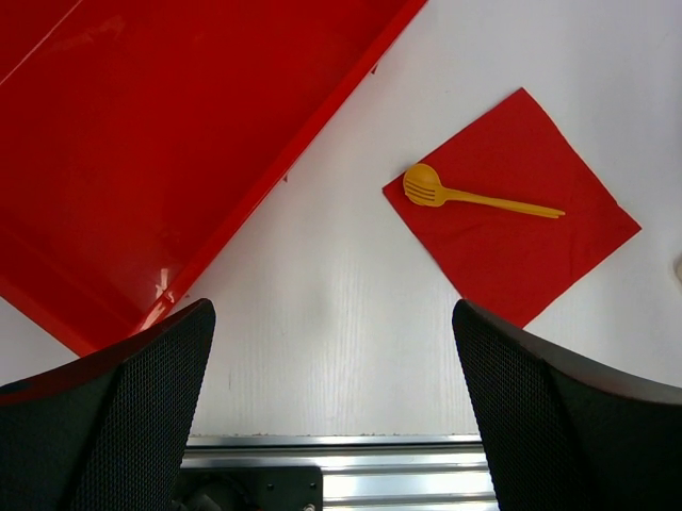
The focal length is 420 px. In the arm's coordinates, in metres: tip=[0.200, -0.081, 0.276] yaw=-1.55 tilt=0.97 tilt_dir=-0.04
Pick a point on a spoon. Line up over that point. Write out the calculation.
Spoon: pixel (422, 186)
Where the gripper would land: (308, 301)
Error right in the image: about 0.112 m
Error up in the image: about 0.115 m
Image right, in the arm's axes = (cos(yaw), sin(yaw)) = (cos(-1.55), sin(-1.55)) = (0.021, -1.000)
Image up, in the arm's axes = (-sin(yaw), cos(yaw)) = (1.000, 0.021)
Move = error right * image right + error up * image up = 0.112 * (0.021, -1.000) + 0.115 * (1.000, 0.021) = (0.117, -0.110) m
Goal = tip + move = (0.200, -0.081) + (0.117, -0.110) = (0.317, -0.191) m
Length of the move = sqrt(0.117^2 + (-0.110)^2) = 0.161 m
Lined up before moving (within 0.02 m)? 0.161 >= 0.02, so no
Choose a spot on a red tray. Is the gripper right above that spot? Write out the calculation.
Red tray: pixel (155, 116)
Where the gripper would land: (308, 301)
Error right in the image: about -0.151 m
Error up in the image: about 0.179 m
Image right, in the arm's axes = (cos(yaw), sin(yaw)) = (cos(-1.55), sin(-1.55)) = (0.021, -1.000)
Image up, in the arm's axes = (-sin(yaw), cos(yaw)) = (1.000, 0.021)
Move = error right * image right + error up * image up = -0.151 * (0.021, -1.000) + 0.179 * (1.000, 0.021) = (0.176, 0.155) m
Goal = tip + move = (0.200, -0.081) + (0.176, 0.155) = (0.376, 0.074) m
Length of the move = sqrt(0.176^2 + 0.155^2) = 0.235 m
Lined up (within 0.02 m)? 0.235 >= 0.02, so no
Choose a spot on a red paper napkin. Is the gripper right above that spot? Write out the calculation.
Red paper napkin: pixel (509, 261)
Where the gripper would land: (308, 301)
Error right in the image: about 0.209 m
Error up in the image: about 0.042 m
Image right, in the arm's axes = (cos(yaw), sin(yaw)) = (cos(-1.55), sin(-1.55)) = (0.021, -1.000)
Image up, in the arm's axes = (-sin(yaw), cos(yaw)) = (1.000, 0.021)
Move = error right * image right + error up * image up = 0.209 * (0.021, -1.000) + 0.042 * (1.000, 0.021) = (0.046, -0.208) m
Goal = tip + move = (0.200, -0.081) + (0.046, -0.208) = (0.246, -0.289) m
Length of the move = sqrt(0.046^2 + (-0.208)^2) = 0.213 m
Lined up (within 0.02 m)? 0.213 >= 0.02, so no
